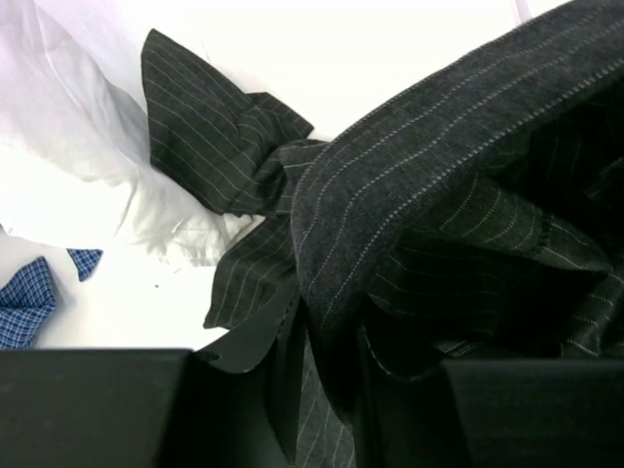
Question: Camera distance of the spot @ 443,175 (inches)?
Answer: 3.3 inches

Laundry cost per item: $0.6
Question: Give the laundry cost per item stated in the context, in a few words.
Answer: $0.6 per item

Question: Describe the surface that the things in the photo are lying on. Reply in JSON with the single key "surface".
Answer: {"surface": "a plain white surface"}

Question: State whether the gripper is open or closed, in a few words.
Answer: Closed on some fabric

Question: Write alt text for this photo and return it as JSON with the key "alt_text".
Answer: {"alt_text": "A black gripper pinching dark pinstriped fabric, with white fabric and a bit of blue checked cloth to the left"}

